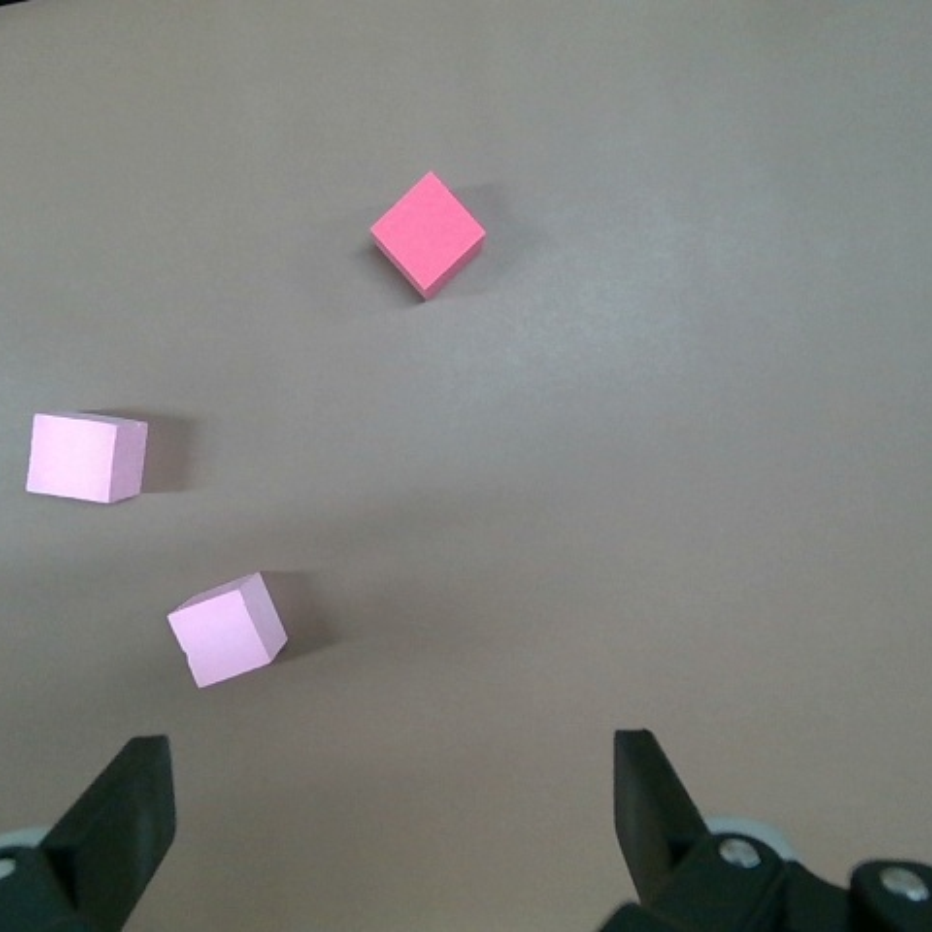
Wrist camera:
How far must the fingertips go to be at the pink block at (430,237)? 42cm
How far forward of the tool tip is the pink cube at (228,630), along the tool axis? 37cm
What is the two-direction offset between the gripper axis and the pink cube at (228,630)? left: 14cm and down: 10cm
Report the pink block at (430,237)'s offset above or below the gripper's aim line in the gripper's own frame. up: 18cm
